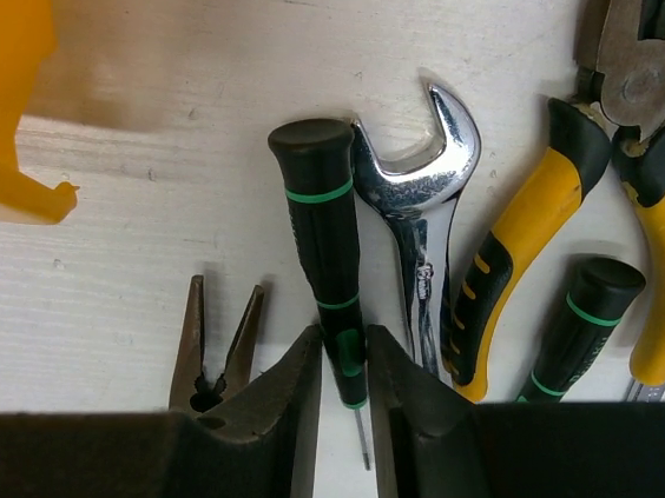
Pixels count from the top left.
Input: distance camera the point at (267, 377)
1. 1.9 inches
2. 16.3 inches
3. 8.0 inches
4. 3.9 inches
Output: 4. 3.9 inches
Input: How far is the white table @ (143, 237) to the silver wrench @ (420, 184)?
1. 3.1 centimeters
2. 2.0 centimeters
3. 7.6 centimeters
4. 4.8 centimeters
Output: 3. 7.6 centimeters
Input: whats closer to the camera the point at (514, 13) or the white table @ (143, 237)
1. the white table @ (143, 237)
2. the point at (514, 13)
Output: 2. the point at (514, 13)
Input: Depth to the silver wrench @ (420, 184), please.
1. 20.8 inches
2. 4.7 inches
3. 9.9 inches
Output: 2. 4.7 inches
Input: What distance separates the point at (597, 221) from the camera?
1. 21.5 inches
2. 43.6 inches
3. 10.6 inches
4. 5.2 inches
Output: 4. 5.2 inches
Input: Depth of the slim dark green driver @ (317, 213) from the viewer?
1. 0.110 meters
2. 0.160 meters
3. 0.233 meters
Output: 1. 0.110 meters
